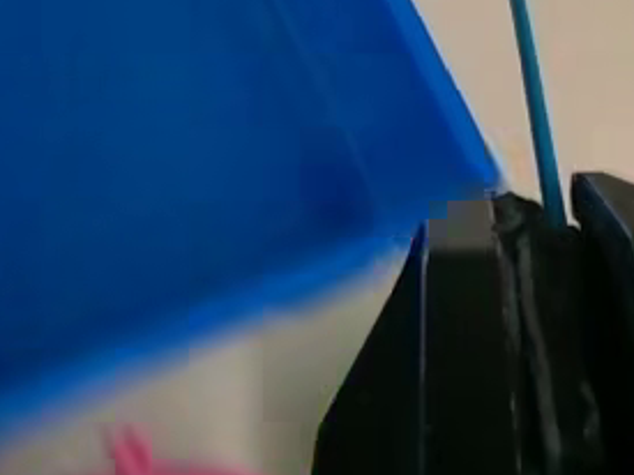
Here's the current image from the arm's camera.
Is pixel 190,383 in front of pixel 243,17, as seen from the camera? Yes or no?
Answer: Yes.
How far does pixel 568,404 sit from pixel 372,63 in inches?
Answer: Around 9.4 in.
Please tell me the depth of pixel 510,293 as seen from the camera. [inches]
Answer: Around 2.8 in.
